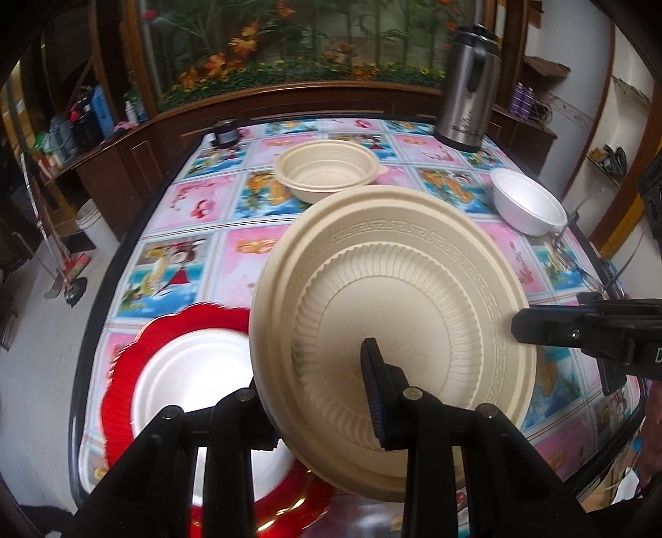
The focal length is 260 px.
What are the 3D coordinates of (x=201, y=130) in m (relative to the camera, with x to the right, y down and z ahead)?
(-0.689, -0.791, 1.058)

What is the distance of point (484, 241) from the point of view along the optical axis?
0.429 feet

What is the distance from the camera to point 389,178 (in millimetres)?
385

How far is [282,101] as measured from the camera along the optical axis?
3.335 feet

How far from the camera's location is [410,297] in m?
0.143

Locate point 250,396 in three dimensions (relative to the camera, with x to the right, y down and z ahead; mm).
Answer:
(-27, 40, 77)

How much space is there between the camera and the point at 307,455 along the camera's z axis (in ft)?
0.230

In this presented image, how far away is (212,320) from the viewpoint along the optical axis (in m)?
0.195

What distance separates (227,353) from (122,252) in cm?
30.1

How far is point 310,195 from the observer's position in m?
0.312

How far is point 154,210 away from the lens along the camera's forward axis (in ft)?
1.174

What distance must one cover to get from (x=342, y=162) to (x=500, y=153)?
469 mm

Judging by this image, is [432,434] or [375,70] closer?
[432,434]

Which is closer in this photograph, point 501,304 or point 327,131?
point 501,304

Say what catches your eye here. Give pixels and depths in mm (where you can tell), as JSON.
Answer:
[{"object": "red scalloped plate", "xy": [124, 385], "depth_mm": 154}, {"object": "steel jug", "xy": [468, 87], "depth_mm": 349}, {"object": "beige ribbed bowl", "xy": [327, 170], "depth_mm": 389}, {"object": "white round plate", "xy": [186, 377], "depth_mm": 171}, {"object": "table", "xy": [199, 232], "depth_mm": 317}, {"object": "white foam bowl", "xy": [526, 203]}]

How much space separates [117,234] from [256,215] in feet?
5.645

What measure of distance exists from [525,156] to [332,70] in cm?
126.0

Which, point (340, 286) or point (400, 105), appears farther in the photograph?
point (400, 105)
